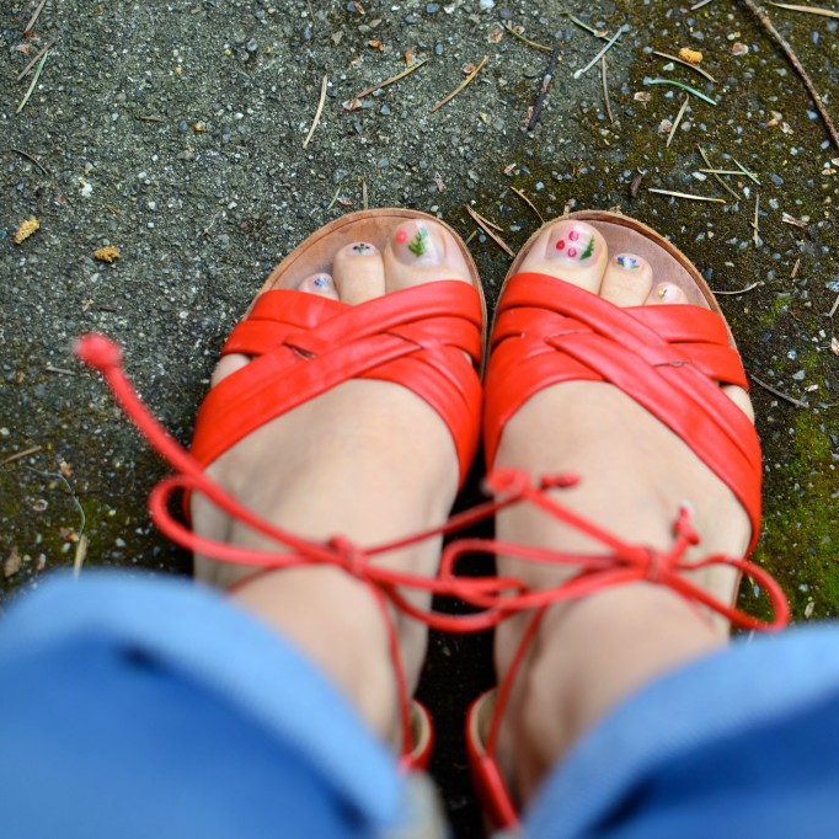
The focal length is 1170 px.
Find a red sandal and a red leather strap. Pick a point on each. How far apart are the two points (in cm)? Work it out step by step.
Red sandal: at (663, 388), depth ≈ 39.4 cm
Red leather strap: at (351, 352), depth ≈ 38.7 cm
Difference across the image ≈ 10.4 cm
Depth difference = 39.4 - 38.7 = 0.7 cm
Distance = sqrt(difference across the image^2 + depth difference^2) = sqrt(10.4^2 + 0.7^2) = 10.4 cm
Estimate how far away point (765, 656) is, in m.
0.246
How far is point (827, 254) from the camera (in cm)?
42.3
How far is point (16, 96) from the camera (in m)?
0.407
